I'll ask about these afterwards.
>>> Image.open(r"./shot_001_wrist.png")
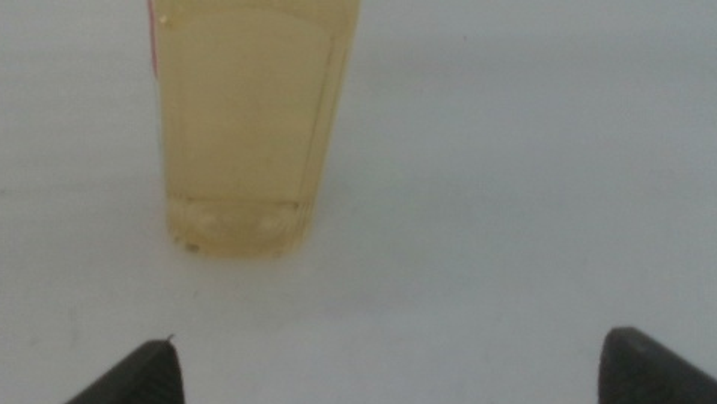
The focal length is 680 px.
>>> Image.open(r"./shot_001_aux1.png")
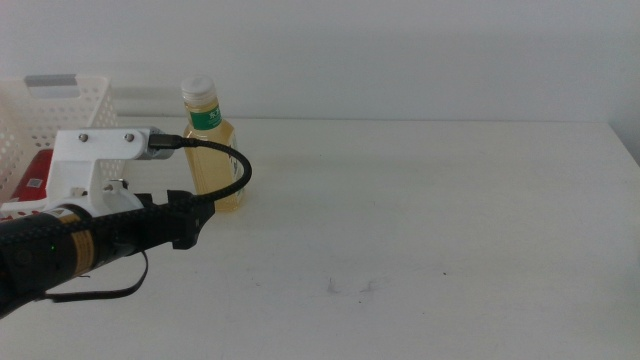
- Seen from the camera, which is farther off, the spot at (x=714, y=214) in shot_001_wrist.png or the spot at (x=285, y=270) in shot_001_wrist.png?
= spot at (x=714, y=214) in shot_001_wrist.png
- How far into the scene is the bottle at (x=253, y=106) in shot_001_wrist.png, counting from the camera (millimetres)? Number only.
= 210
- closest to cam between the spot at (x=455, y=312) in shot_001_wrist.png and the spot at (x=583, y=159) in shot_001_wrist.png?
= spot at (x=455, y=312) in shot_001_wrist.png
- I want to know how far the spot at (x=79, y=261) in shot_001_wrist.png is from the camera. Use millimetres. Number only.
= 268
